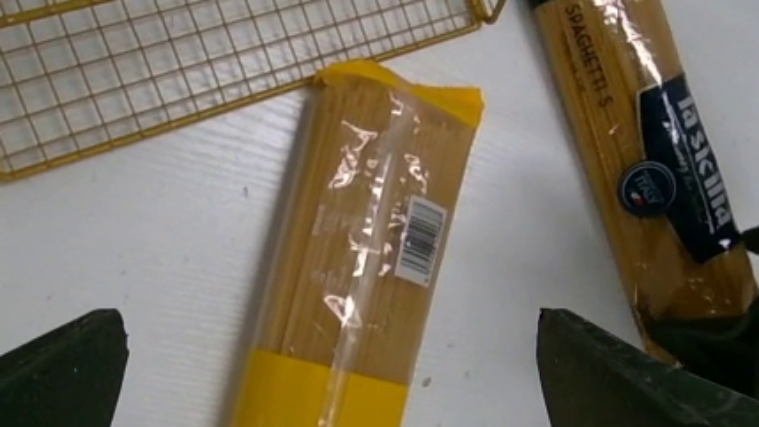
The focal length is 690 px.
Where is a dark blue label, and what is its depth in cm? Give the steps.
Pixel: (699, 215)
Edge pixels: (655, 87), (716, 255)
Size in the image = √((716 - 655)² + (255 - 87)²) = 179 px
Actual size ≈ 10.2 cm
Distance from the camera = focal length · actual size / size in the image = 690 · 10.2 / 179 = 39.3 cm
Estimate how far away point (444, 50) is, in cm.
36.1
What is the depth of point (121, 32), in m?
0.29
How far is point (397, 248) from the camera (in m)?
0.32
